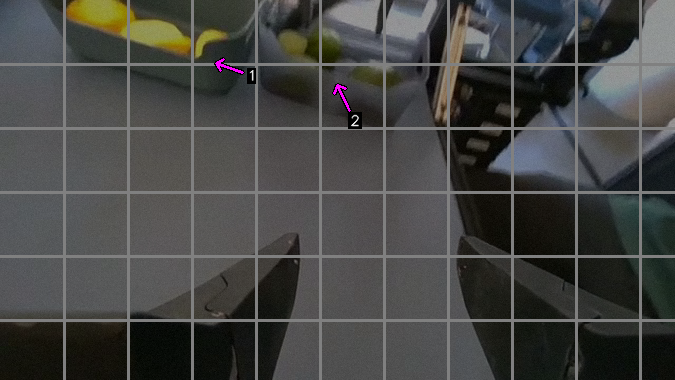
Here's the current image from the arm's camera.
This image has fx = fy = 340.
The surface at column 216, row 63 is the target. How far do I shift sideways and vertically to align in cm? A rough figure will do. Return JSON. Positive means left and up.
{"left_cm": 14, "up_cm": 6}
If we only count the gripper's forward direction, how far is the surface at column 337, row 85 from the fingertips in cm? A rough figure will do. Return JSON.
{"result_cm": 30}
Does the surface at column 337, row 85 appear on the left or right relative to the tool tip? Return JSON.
{"result": "left"}
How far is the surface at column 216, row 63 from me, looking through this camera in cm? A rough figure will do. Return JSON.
{"result_cm": 35}
